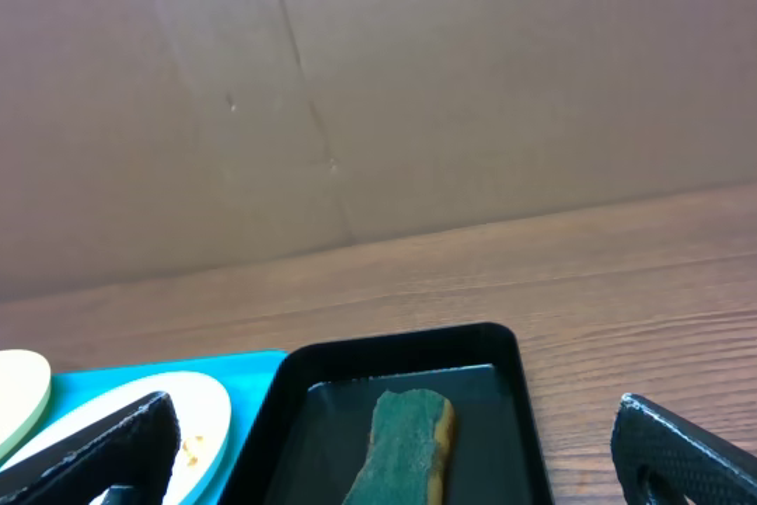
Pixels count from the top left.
how should the end effector move to reach the black tray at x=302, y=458, relative to itself
Measure in millimetres. Leave out the unit. Count right and down and forward as positive.
Answer:
[-65, 195, 158]
left/right distance from the fingertips to the sponge
Measure in millimetres. Leave out the unit. Use signs: + is right.
Answer:
13
How far into the scene is the sponge, counting from the camera in millimetres? Leave out the unit.
Answer:
300
